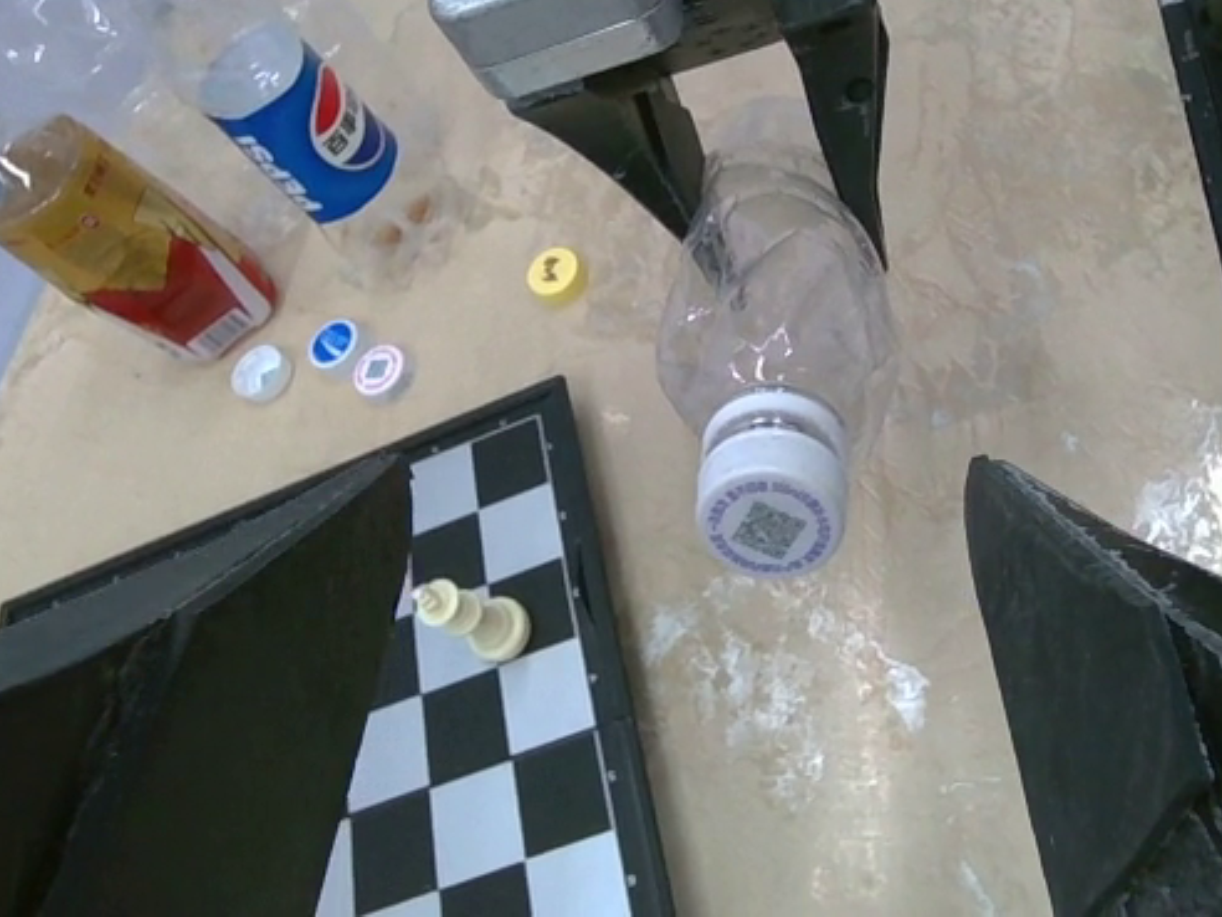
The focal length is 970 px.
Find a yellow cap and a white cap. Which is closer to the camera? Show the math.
Yellow cap: at (555, 272), depth ≈ 50.0 cm
White cap: at (776, 488), depth ≈ 18.5 cm
Comparison: 18.5 < 50.0
Closer to the camera: white cap
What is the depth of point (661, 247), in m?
0.50
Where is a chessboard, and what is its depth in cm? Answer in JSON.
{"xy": [500, 793], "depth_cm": 36.4}
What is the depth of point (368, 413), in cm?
50.1
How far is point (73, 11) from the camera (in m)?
0.46
